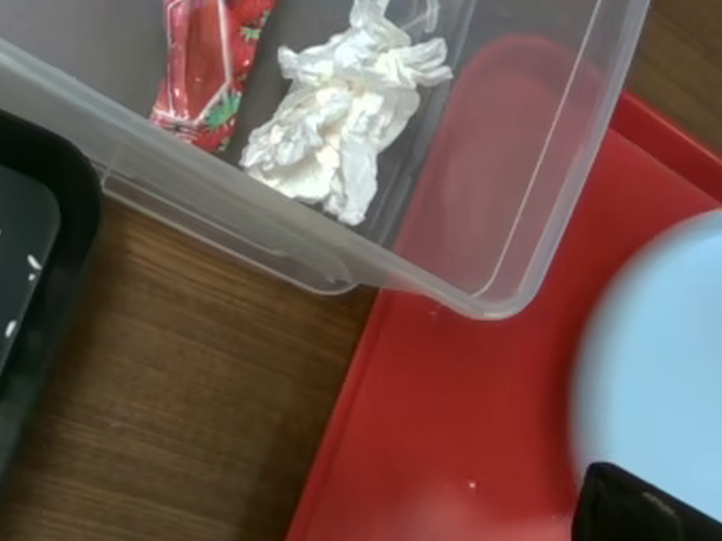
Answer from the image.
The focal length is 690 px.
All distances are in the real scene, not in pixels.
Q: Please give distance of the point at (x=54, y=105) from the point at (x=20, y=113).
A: 0.043 m.
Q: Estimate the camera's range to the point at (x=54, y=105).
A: 0.168 m.
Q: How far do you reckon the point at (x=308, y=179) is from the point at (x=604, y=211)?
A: 0.187 m.
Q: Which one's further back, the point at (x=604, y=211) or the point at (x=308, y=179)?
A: The point at (x=604, y=211).
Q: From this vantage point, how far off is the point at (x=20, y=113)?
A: 0.201 m.
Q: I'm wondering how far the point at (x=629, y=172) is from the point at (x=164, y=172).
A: 0.263 m.
